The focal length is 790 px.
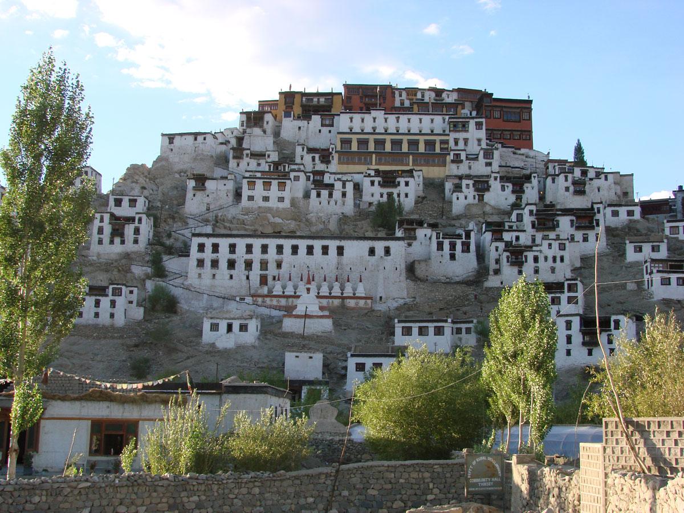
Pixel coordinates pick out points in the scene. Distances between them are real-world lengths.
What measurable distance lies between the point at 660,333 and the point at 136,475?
17.2 meters

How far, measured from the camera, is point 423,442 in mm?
27906

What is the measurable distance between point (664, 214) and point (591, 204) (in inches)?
386

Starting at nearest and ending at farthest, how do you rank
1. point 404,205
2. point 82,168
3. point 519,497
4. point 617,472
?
point 617,472 < point 519,497 < point 82,168 < point 404,205

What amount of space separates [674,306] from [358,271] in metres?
24.8

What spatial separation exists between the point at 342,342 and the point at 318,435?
94.5 ft

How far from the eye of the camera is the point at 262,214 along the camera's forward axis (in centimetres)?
7550

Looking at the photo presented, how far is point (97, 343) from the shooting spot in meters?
55.8

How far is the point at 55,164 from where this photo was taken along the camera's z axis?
2389 cm

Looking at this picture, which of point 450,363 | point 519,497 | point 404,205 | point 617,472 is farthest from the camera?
point 404,205

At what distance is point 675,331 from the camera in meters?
26.1

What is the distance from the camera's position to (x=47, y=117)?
2391 cm

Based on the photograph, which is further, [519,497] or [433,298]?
[433,298]

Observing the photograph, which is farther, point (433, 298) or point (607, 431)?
point (433, 298)

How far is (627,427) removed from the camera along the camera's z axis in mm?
16625

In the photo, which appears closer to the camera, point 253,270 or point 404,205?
point 253,270

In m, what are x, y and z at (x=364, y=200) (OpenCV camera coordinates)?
(2.27, -5.61, 79.44)

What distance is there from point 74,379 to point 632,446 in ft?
61.5

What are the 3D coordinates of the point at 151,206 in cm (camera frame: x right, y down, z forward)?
(-1896, -503, 7850)

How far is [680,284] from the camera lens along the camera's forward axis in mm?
59250

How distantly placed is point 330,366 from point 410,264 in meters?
19.3

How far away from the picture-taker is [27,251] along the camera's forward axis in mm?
23125

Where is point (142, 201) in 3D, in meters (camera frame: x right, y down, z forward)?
(-18.90, -5.22, 74.69)
